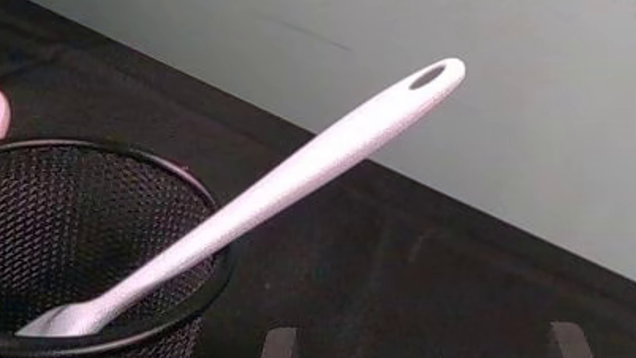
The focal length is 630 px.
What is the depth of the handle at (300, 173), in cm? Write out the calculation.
True size ≈ 12.9 cm
Endpoints: (100, 313), (461, 63)
Apparent size = √((461 - 100)² + (313 - 63)²) = 439 px
Depth = focal length · true size / apparent size = 630 · 12.9 / 439 = 18.5 cm
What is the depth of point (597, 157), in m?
0.723
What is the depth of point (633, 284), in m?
0.411
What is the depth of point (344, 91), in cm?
78.6
